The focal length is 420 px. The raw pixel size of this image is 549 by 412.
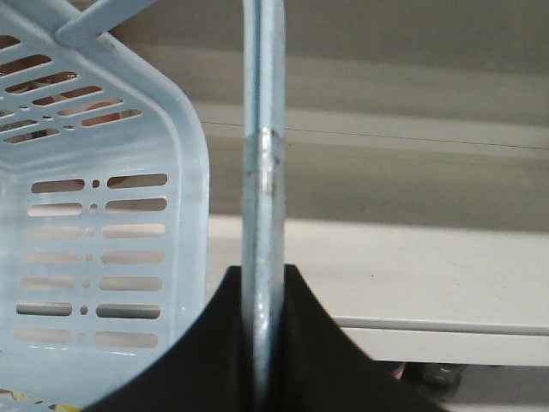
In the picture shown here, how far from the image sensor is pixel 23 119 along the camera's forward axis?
0.27 m

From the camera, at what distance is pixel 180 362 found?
0.07m

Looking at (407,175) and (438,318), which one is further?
(407,175)

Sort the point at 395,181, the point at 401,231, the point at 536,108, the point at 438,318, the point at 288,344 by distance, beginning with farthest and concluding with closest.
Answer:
the point at 536,108 > the point at 395,181 > the point at 401,231 > the point at 438,318 > the point at 288,344

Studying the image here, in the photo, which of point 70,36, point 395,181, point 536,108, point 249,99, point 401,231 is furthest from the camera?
point 536,108

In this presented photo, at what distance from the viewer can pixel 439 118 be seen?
0.64m

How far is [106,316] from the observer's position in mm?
262

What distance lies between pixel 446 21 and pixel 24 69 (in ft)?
1.75

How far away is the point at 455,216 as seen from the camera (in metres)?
0.49

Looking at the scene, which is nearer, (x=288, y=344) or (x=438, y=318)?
(x=288, y=344)

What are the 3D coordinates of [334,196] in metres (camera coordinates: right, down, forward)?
(0.082, 0.014, 0.501)

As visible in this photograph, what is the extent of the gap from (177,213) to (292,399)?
0.599 feet

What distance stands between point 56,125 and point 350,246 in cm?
28.0

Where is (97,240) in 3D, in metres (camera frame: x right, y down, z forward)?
(-0.111, 0.036, 0.277)

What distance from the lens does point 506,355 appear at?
1.131 feet

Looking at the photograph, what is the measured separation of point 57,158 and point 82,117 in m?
0.05

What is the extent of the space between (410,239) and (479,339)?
0.381 feet

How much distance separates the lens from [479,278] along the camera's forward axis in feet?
1.31

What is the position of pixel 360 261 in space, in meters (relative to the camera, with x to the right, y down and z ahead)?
(0.090, 0.072, 0.399)

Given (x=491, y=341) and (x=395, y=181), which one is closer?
(x=491, y=341)

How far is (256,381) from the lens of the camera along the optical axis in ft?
0.29

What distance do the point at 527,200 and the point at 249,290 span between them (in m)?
0.57

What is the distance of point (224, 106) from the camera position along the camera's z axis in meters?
0.58
